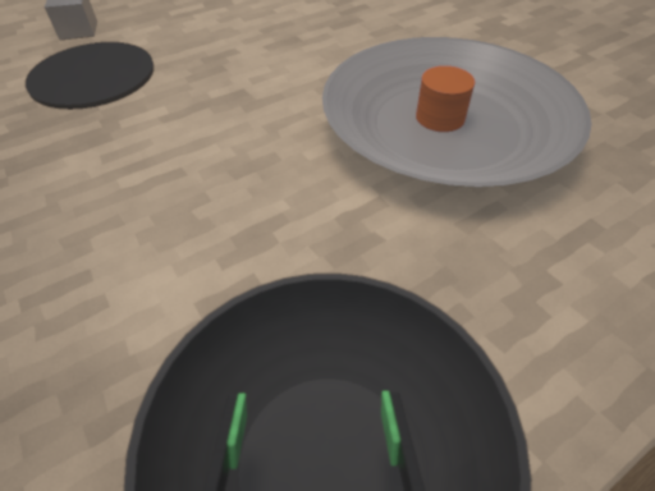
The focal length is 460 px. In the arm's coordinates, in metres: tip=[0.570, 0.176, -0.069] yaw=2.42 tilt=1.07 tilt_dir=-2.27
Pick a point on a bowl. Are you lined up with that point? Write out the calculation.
Bowl: at (328, 395)
Going straight down, the gripper lands at: (316, 432)
Offset right in the picture ≈ 0.005 m
Offset up in the picture ≈ 0.014 m
Picture right, in the arm's axes = (cos(yaw), sin(yaw)) = (cos(2.42), sin(2.42)) = (-0.751, 0.661)
Picture up, in the arm's axes = (-sin(yaw), cos(yaw)) = (-0.661, -0.751)
Move = offset right × picture right + offset up × picture up = 0.005 × (-0.751, 0.661) + 0.014 × (-0.661, -0.751) = (-0.013, -0.007) m
Target = tip + move = (0.570, 0.176) + (-0.013, -0.007) = (0.557, 0.169) m
Length of the move = √((-0.013)² + (-0.007)²) = 0.015 m
Lined up (within 0.02 m)? 0.015 < 0.02, so yes
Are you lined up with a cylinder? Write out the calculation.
Cylinder: at (444, 99)
Going straight down, the gripper lands at: (316, 432)
Offset right in the picture ≈ 0.078 m
Offset up in the picture ≈ 0.183 m
Picture right, in the arm's axes = (cos(yaw), sin(yaw)) = (cos(2.42), sin(2.42)) = (-0.751, 0.661)
Picture up, in the arm's axes = (-sin(yaw), cos(yaw)) = (-0.661, -0.751)
Move = offset right × picture right + offset up × picture up = 0.078 × (-0.751, 0.661) + 0.183 × (-0.661, -0.751) = (-0.180, -0.086) m
Target = tip + move = (0.570, 0.176) + (-0.180, -0.086) = (0.390, 0.090) m
Length of the move = √((-0.180)² + (-0.086)²) = 0.199 m
Lined up (within 0.02 m)? 0.199 ≥ 0.02, so no
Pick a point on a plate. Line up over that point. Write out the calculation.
Plate: at (497, 129)
Going straight down, the gripper lands at: (316, 432)
Offset right in the picture ≈ 0.116 m
Offset up in the picture ≈ 0.185 m
Picture right, in the arm's axes = (cos(yaw), sin(yaw)) = (cos(2.42), sin(2.42)) = (-0.751, 0.661)
Picture up, in the arm's axes = (-sin(yaw), cos(yaw)) = (-0.661, -0.751)
Move = offset right × picture right + offset up × picture up = 0.116 × (-0.751, 0.661) + 0.185 × (-0.661, -0.751) = (-0.209, -0.062) m
Target = tip + move = (0.570, 0.176) + (-0.209, -0.062) = (0.361, 0.114) m
Length of the move = √((-0.209)² + (-0.062)²) = 0.218 m
Lined up before the move (within 0.02 m)? 0.218 ≥ 0.02, so no
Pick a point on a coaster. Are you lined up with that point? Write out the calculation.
Coaster: at (90, 76)
Going straight down, the gripper lands at: (316, 432)
Offset right in the picture ≈ -0.165 m
Offset up in the picture ≈ 0.259 m
Picture right, in the arm's axes = (cos(yaw), sin(yaw)) = (cos(2.42), sin(2.42)) = (-0.751, 0.661)
Picture up, in the arm's axes = (-sin(yaw), cos(yaw)) = (-0.661, -0.751)
Move = offset right × picture right + offset up × picture up = -0.165 × (-0.751, 0.661) + 0.259 × (-0.661, -0.751) = (-0.047, -0.304) m
Target = tip + move = (0.570, 0.176) + (-0.047, -0.304) = (0.523, -0.128) m
Length of the move = √((-0.047)² + (-0.304)²) = 0.308 m
Lined up (within 0.02 m)? 0.308 ≥ 0.02, so no
